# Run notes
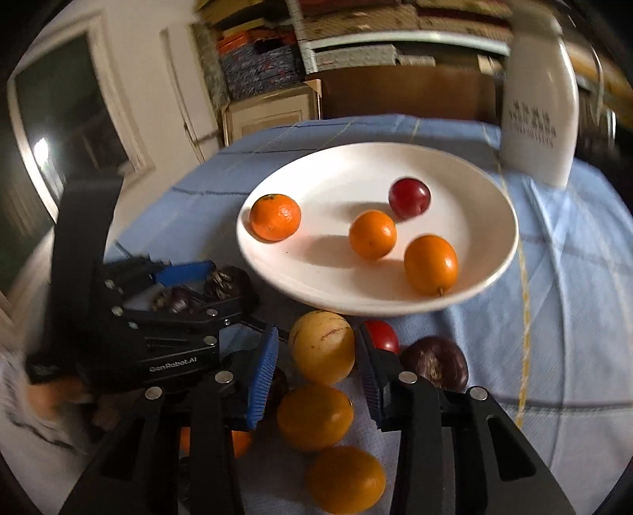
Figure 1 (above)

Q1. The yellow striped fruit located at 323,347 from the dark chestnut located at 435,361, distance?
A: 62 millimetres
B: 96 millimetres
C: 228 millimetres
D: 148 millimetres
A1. A

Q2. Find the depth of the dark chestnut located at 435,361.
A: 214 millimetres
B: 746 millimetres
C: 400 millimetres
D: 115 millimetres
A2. D

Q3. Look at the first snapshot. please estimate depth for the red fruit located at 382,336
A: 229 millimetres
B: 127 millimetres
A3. B

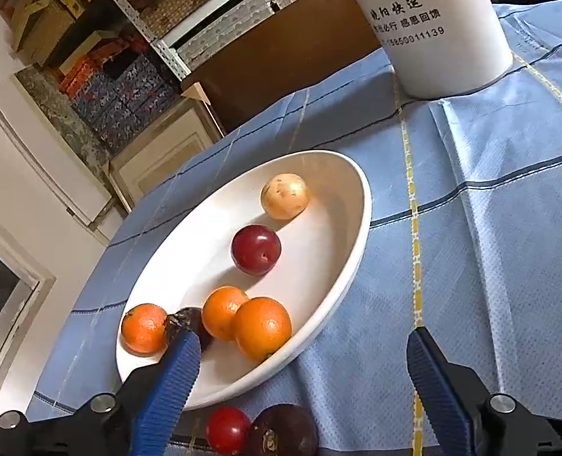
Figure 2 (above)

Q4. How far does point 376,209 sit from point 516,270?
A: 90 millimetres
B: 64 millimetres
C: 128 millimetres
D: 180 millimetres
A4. C

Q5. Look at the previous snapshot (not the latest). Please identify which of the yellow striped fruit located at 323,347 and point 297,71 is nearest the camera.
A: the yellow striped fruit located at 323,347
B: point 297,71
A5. A

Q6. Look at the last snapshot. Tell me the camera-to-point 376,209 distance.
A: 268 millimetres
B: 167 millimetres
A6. A

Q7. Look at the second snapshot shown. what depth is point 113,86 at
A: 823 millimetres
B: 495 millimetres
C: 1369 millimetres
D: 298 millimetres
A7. C

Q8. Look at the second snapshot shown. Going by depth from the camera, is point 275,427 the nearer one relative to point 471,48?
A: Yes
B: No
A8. A

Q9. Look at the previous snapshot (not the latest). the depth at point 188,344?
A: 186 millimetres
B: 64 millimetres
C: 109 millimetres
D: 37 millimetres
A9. C

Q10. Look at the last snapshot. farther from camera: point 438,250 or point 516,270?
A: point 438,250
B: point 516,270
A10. A

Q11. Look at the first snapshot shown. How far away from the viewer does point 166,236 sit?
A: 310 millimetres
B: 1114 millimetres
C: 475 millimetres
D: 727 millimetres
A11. A

